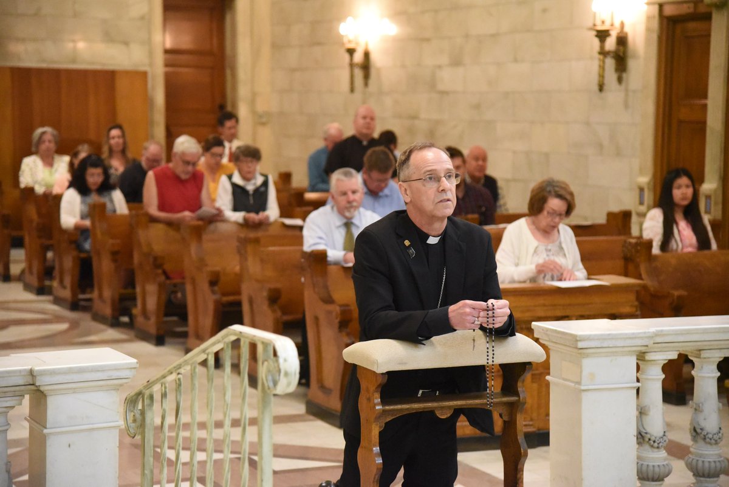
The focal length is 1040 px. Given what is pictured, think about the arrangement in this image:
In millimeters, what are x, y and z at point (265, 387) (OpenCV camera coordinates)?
(-248, 362, 2605)

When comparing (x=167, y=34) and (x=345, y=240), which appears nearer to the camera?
(x=345, y=240)

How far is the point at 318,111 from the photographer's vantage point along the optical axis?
13.8 meters

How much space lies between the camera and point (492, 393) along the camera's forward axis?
303 centimetres

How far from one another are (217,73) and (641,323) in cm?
1225

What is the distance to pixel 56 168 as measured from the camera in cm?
1150

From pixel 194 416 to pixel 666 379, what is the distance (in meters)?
3.94

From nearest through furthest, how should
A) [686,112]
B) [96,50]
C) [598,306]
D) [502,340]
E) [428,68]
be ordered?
[502,340], [598,306], [686,112], [428,68], [96,50]

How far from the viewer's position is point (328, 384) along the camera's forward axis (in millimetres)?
5941

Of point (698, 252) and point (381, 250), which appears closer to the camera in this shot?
point (381, 250)

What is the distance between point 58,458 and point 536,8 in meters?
8.09

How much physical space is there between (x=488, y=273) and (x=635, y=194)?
6.34 m

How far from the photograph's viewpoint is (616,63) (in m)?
9.17

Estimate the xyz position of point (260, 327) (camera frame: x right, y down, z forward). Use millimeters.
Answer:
(-677, 545, 6734)

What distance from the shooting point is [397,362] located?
2.89 m

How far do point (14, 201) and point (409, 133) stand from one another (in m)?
4.80

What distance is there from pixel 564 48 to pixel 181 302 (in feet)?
14.3

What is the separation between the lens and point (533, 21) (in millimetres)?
10188

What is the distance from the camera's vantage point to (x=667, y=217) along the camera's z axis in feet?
22.7

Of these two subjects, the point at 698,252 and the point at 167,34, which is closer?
the point at 698,252

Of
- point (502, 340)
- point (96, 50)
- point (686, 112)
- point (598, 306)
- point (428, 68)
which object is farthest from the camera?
point (96, 50)

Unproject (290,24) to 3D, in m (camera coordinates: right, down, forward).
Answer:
(-1.02, -2.99, 14.14)

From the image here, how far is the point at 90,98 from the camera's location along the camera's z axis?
1373 cm
